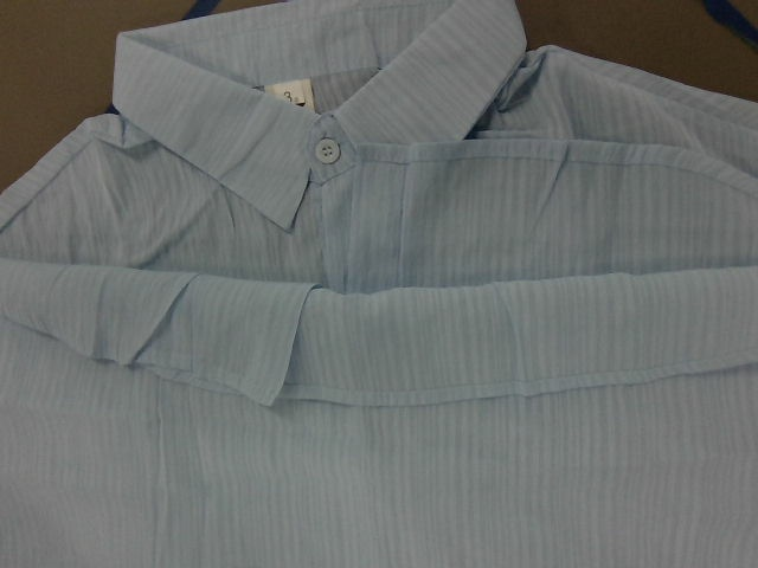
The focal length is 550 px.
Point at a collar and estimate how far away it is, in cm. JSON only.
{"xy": [185, 77], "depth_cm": 29.3}
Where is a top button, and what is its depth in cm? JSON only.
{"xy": [327, 148], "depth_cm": 28.6}
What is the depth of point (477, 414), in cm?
28.8
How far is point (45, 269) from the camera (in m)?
0.315
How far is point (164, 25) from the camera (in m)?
0.292
